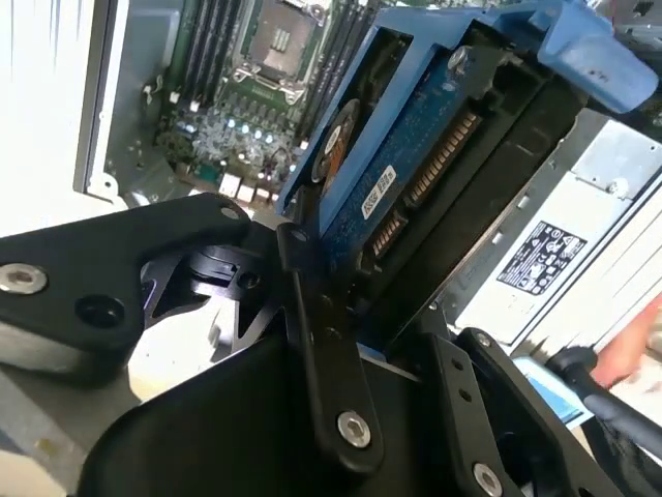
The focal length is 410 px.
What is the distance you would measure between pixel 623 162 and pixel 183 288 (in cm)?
33.9

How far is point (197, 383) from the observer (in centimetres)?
7.0

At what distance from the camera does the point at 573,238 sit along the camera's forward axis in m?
0.34

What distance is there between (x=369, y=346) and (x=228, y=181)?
36.5cm

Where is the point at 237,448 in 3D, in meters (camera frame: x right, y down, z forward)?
(-0.014, 0.031, 0.063)

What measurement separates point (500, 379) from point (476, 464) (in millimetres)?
39

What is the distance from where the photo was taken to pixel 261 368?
0.08 m

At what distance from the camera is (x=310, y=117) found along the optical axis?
432 mm

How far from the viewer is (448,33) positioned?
10.4 centimetres

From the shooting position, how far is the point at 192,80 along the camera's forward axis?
1.357ft

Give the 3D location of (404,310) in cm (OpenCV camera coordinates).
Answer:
(2.0, 1.7, 10.7)

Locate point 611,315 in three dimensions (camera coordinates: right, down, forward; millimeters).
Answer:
(426, 104, 610)

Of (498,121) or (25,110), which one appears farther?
(25,110)

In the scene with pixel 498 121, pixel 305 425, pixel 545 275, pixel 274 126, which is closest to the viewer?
pixel 305 425

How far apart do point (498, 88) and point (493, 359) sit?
6.9 centimetres

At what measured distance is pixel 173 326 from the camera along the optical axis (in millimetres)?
604

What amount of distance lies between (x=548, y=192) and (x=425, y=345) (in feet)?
0.91

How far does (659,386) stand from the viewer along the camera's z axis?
75.4 cm

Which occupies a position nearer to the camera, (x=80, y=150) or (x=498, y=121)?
(x=498, y=121)

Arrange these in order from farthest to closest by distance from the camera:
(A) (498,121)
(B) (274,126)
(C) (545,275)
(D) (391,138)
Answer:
(B) (274,126) → (C) (545,275) → (D) (391,138) → (A) (498,121)

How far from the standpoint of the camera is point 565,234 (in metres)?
0.34

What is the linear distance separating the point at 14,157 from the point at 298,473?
22.00 inches

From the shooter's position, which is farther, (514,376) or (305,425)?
(514,376)
